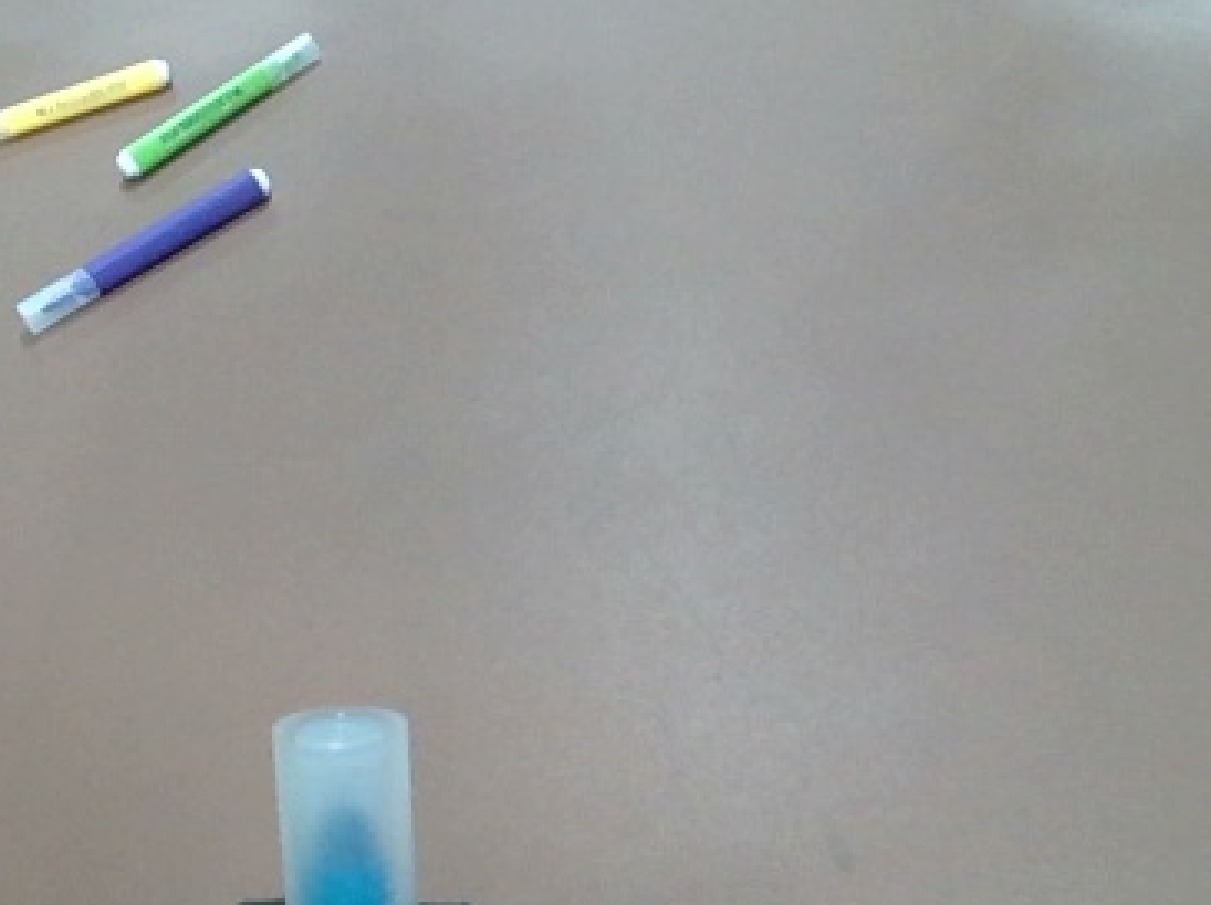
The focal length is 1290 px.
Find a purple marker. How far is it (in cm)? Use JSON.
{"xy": [243, 193], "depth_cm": 60.6}
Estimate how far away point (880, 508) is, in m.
0.396
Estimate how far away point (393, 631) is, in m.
0.408
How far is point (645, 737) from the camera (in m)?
0.359
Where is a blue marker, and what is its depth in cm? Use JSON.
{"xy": [340, 757], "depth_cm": 14.1}
